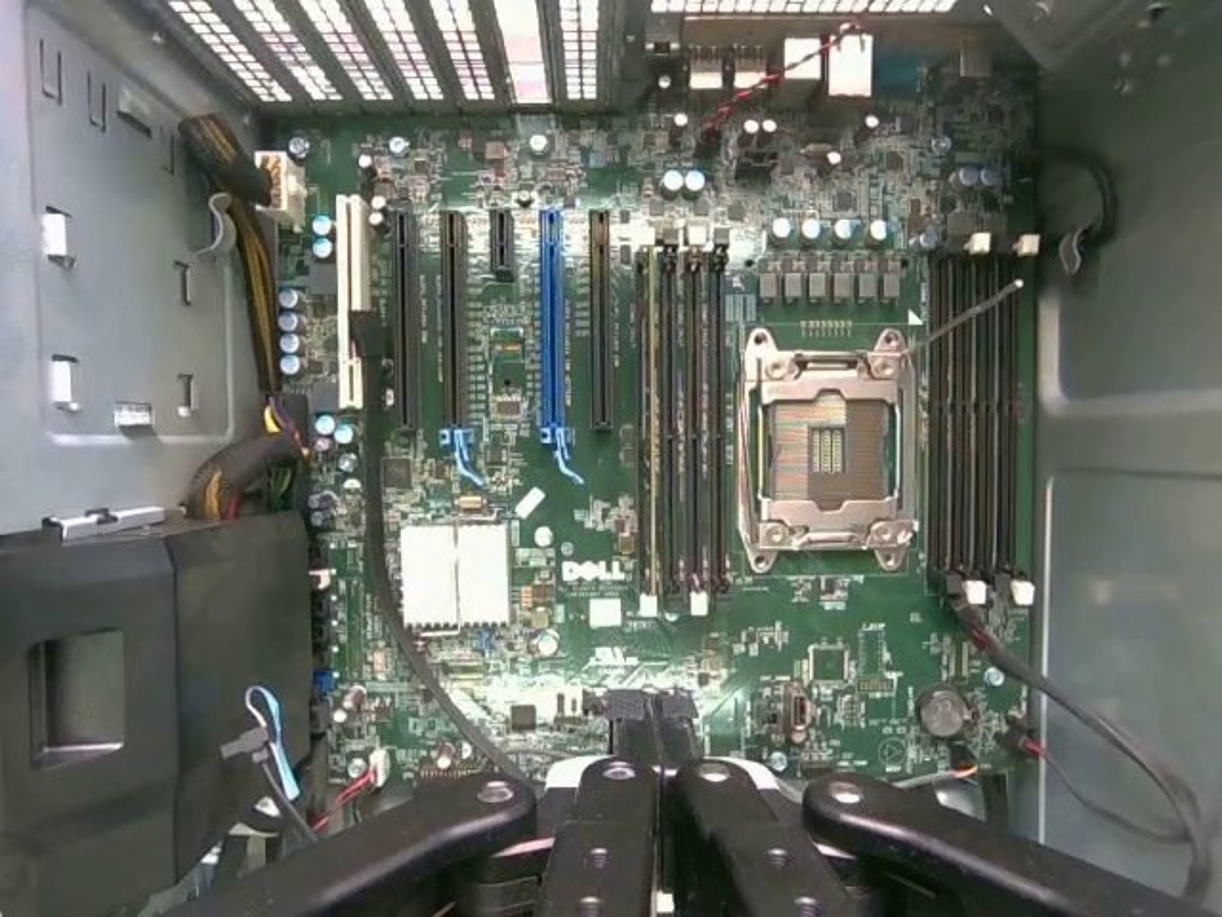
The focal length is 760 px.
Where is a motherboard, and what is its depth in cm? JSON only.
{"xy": [690, 463], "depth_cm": 31.7}
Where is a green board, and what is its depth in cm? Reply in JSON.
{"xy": [842, 629], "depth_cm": 32.4}
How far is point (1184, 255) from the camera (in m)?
0.246
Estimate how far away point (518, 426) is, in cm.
31.8
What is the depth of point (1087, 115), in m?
0.287
